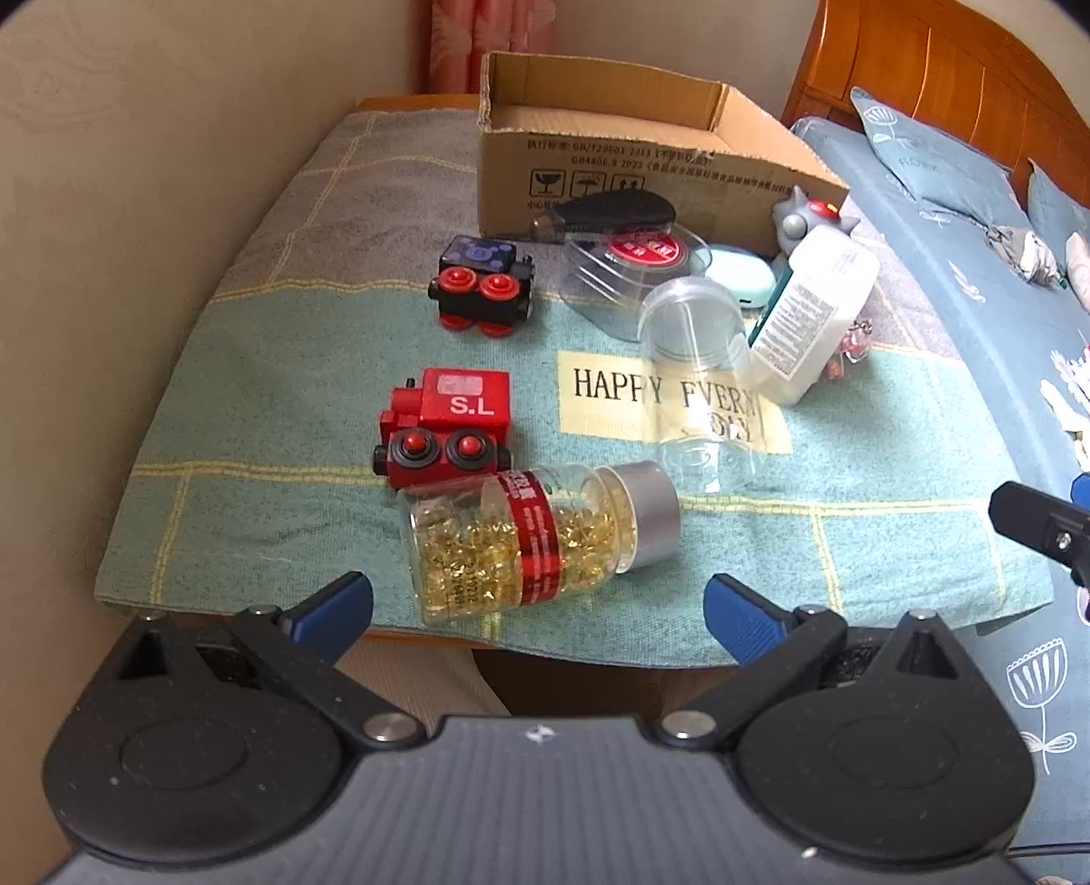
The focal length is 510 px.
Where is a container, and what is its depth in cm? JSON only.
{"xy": [509, 539], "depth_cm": 15.6}
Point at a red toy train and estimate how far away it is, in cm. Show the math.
Pixel: (444, 428)
Endpoints: (380, 429), (509, 427)
Size in the image = √((509 − 380)² + (429 − 427)²) = 129 px
Real size ≈ 5.1 cm
Depth = focal length × real size ÷ size in the image = 510 × 5.1 ÷ 129 = 20.2 cm
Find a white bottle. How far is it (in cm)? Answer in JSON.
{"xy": [834, 274], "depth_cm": 19.7}
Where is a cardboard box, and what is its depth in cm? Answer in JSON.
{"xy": [724, 154], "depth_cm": 25.4}
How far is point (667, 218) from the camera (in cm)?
25.1
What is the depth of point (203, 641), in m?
0.078
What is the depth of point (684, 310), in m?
0.222
